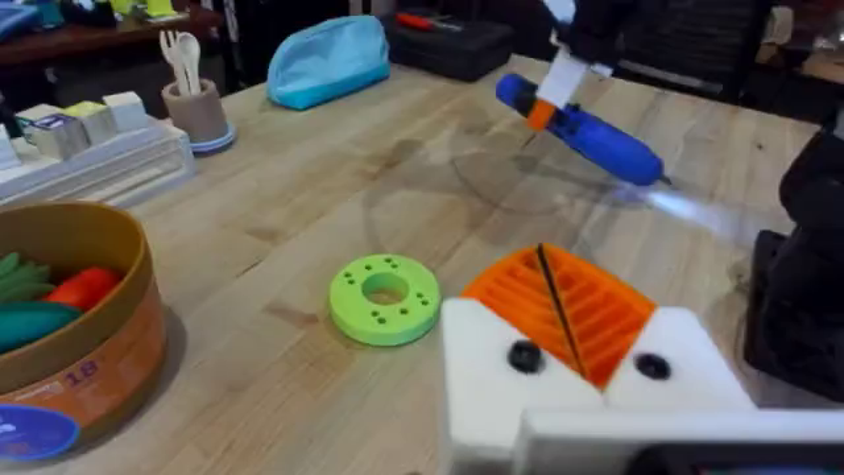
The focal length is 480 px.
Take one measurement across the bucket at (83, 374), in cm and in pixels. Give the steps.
True span ≈ 14.8 cm
Edges: (83, 203), (83, 442)
Span in pixels = 442 - 203 = 239 px
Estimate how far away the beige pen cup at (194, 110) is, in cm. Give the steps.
True span ≈ 5.8 cm
Edges: (171, 118), (221, 102)
Span in pixels = sqrt((221 - 171)^2 + (118 - 102)^2) = 52 px
Distance = focal length * true span / span in pixels = 480 * 5.8 / 52 = 53.5 cm
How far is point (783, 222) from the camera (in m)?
0.526
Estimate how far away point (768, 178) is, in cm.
60.2
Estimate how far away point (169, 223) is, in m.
0.463
